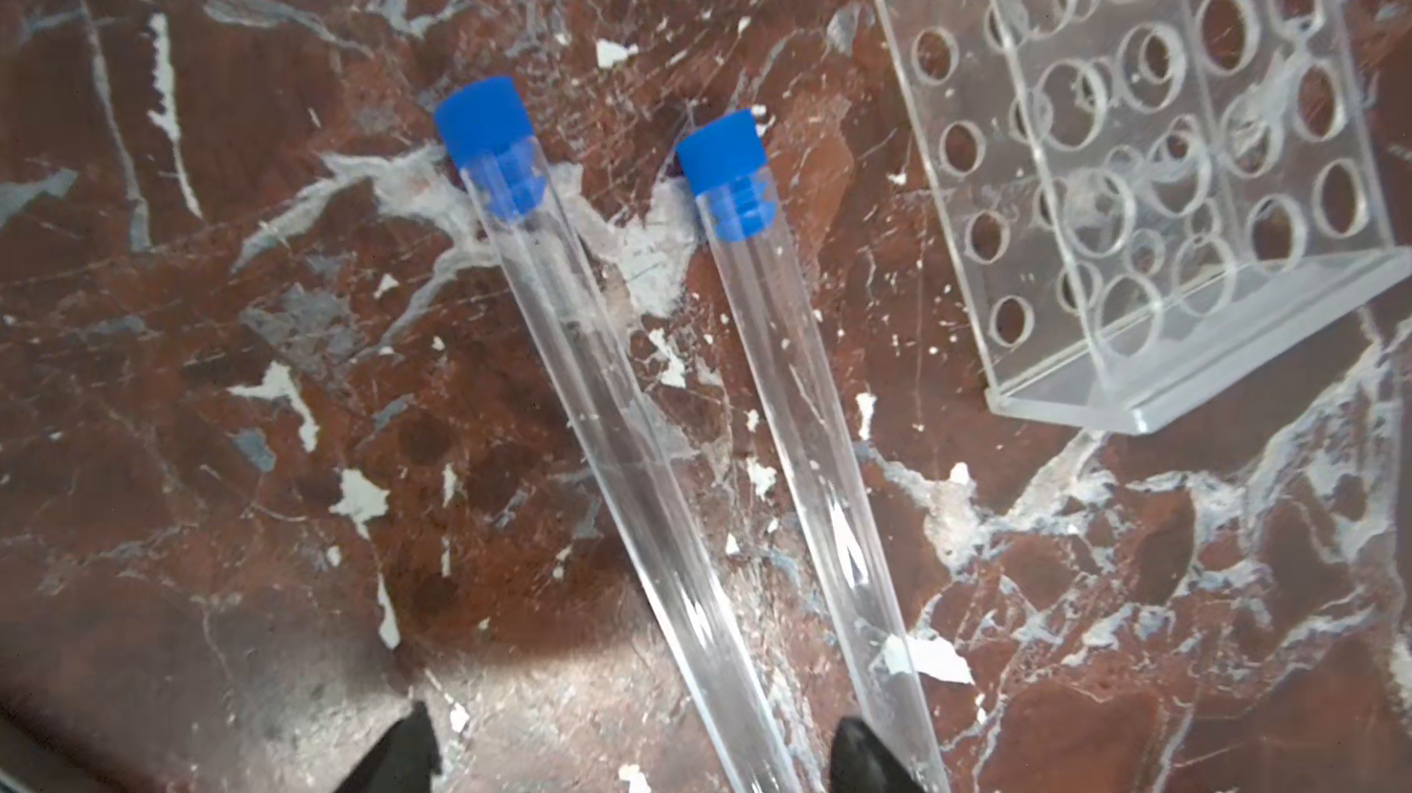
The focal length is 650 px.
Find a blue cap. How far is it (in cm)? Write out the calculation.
Location: (724, 155)
Edge pixels: (692, 191), (765, 167)
Span in the image = sqrt((765 - 692)**2 + (191 - 167)**2) = 77 px
True span ~ 1.4 cm
Depth = focal length * true span / span in the image = 650 * 1.4 / 77 = 11.8 cm
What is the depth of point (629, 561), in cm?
13.6
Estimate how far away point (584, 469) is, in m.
0.133
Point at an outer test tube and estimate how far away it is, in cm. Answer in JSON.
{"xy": [481, 119], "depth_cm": 10.9}
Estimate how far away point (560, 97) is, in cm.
12.6
